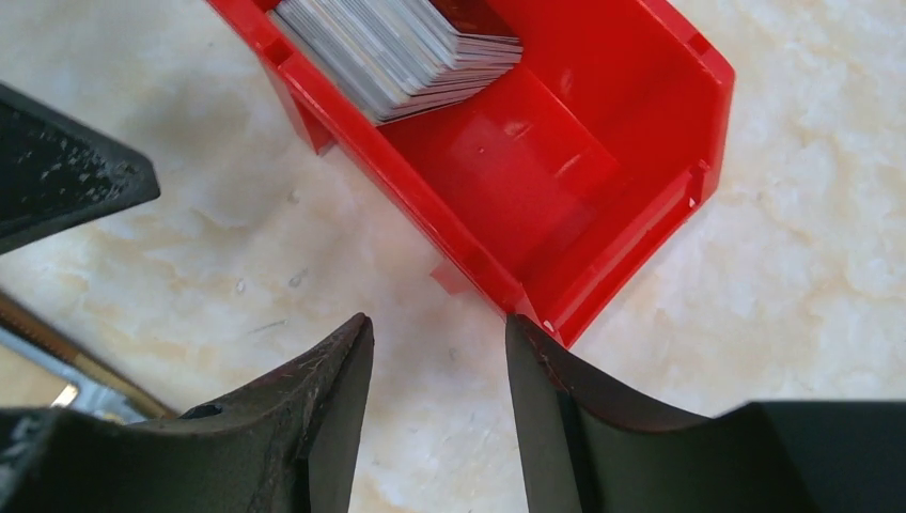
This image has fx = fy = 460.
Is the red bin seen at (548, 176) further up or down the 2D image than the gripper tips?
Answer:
Up.
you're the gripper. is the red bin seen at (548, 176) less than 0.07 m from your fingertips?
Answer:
No.
